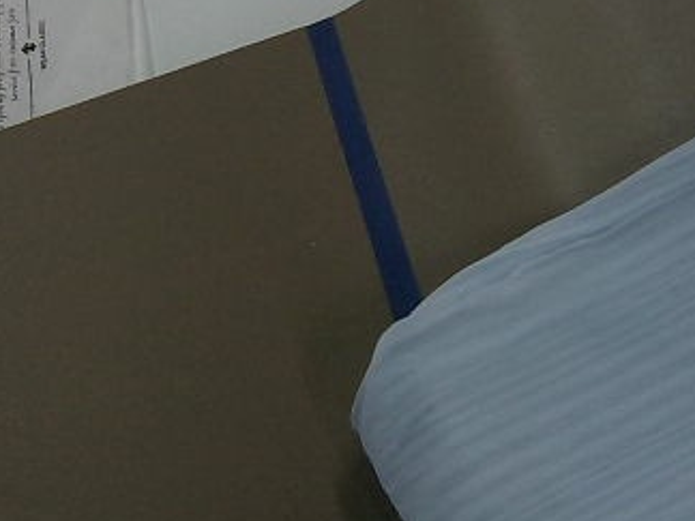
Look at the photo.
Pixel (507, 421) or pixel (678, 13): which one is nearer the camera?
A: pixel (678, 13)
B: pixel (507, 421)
B

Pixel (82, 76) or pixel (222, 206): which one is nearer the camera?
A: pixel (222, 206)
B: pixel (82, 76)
A

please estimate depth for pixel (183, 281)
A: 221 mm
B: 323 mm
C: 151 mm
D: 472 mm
B

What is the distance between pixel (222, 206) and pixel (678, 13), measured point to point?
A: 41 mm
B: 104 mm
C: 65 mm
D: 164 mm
D

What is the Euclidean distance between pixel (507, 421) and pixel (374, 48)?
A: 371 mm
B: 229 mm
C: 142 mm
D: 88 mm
C

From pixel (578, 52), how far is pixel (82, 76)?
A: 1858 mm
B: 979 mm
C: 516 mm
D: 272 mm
D

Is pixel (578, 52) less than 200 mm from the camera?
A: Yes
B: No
B

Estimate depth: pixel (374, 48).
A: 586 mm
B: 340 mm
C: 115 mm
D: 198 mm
B

